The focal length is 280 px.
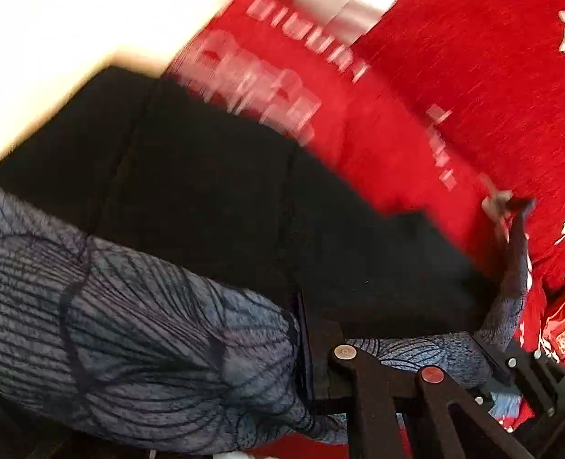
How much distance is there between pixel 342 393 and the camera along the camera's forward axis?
68mm

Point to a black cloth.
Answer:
(209, 196)

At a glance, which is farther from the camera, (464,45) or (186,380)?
(464,45)

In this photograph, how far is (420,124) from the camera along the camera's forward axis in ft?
1.37

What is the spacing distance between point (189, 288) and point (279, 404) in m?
0.05

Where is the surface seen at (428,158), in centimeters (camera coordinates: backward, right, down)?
(-38.0, 22.1, -10.7)

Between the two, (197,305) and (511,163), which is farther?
(511,163)

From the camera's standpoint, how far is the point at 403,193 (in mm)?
309

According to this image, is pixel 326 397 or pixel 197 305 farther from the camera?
pixel 197 305

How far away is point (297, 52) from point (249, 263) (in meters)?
0.28

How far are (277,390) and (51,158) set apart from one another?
13.9 cm

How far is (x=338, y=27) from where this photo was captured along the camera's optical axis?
1.110ft

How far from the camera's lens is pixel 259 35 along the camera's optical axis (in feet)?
0.86

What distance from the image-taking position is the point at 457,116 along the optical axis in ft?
1.24

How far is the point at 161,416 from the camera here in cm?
6.3

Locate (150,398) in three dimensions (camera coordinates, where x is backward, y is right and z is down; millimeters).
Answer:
(-64, -37, 48)

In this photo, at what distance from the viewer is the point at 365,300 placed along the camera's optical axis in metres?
0.16

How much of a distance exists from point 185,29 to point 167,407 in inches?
11.12

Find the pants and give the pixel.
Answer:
(104, 324)
